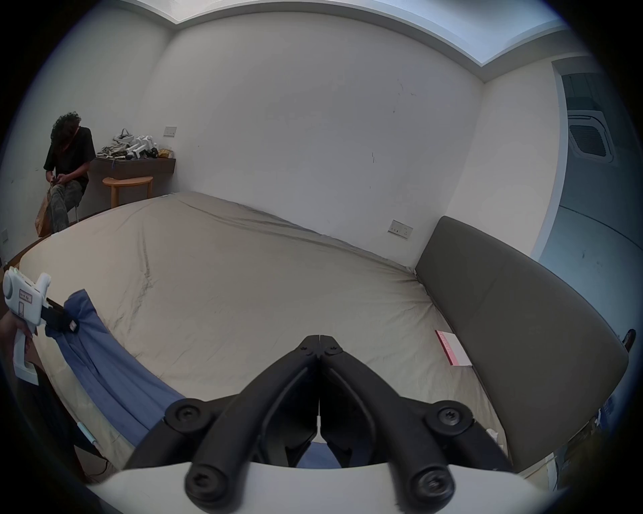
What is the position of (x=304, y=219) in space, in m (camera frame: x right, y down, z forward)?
(-0.123, -0.279, 1.369)

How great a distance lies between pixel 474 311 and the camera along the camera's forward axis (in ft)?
2.227

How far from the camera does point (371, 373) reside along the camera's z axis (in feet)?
0.227

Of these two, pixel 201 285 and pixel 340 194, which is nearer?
pixel 201 285

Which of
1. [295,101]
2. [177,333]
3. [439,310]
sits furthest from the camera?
[295,101]

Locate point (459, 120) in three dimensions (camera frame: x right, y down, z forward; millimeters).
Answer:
(1050, -1044, 934)

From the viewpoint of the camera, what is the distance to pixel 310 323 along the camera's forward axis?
0.573 m

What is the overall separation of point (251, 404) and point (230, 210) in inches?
52.20

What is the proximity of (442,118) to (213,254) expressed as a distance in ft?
5.547

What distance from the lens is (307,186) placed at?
127.4cm

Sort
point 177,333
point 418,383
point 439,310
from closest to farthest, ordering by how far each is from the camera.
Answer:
point 177,333 → point 418,383 → point 439,310

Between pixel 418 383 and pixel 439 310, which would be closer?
pixel 418 383

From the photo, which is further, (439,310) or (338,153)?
(338,153)

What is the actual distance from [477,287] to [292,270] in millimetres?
888

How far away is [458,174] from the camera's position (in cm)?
111.0

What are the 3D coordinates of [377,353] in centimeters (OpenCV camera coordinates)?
(17.6, 30.5, 53.7)

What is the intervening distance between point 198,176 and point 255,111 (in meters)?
0.705

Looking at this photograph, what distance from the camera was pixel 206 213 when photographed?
1.017m

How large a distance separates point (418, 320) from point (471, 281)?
349mm

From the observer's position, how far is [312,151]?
3.851 feet

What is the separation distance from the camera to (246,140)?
116.1 cm

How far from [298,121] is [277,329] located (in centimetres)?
129.0

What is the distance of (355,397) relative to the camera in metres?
0.059
